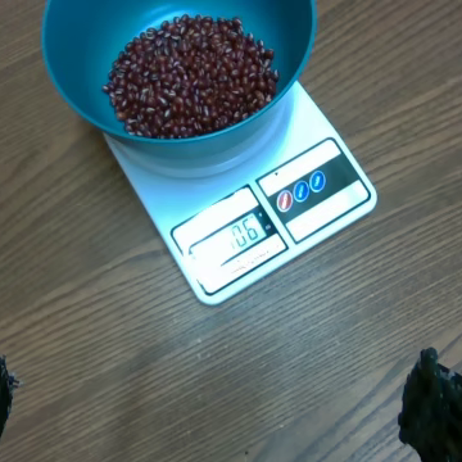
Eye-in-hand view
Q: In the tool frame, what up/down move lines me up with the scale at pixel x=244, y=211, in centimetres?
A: 5 centimetres down
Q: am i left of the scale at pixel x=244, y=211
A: yes
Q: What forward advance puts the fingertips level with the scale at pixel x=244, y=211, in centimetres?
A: 21 centimetres
